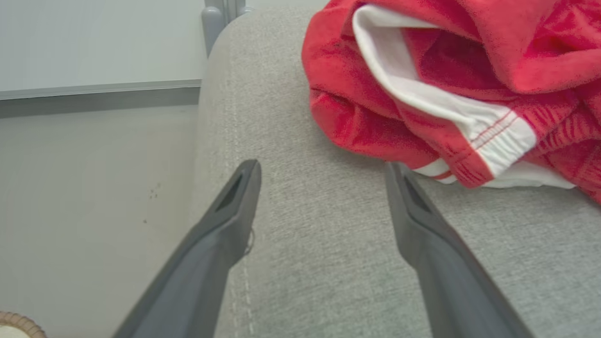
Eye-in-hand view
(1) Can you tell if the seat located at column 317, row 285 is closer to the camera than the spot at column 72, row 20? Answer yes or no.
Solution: yes
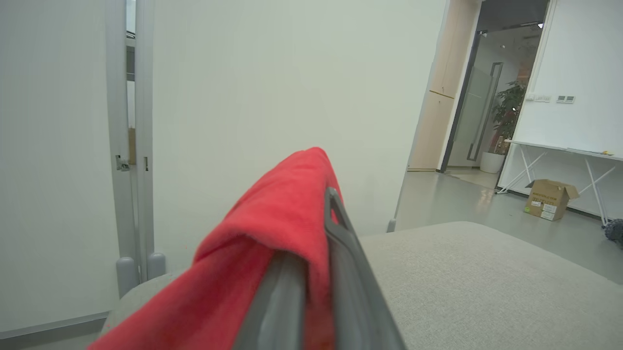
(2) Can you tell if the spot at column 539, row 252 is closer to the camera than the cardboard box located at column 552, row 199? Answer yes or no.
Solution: yes
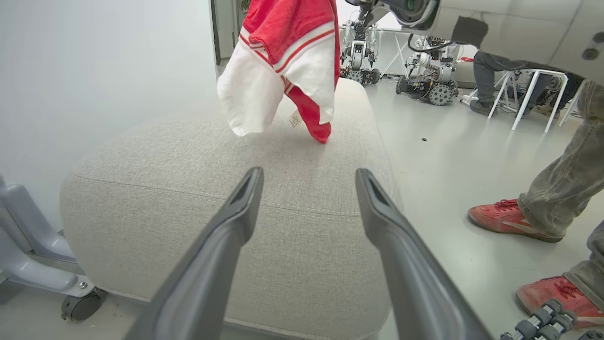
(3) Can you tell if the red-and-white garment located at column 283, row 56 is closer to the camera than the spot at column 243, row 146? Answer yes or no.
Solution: yes
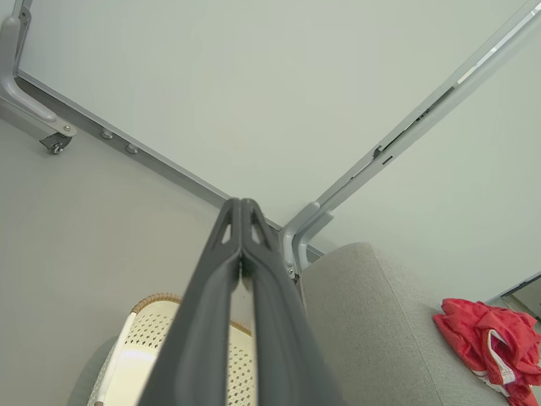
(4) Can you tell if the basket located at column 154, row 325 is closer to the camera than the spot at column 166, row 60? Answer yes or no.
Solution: yes
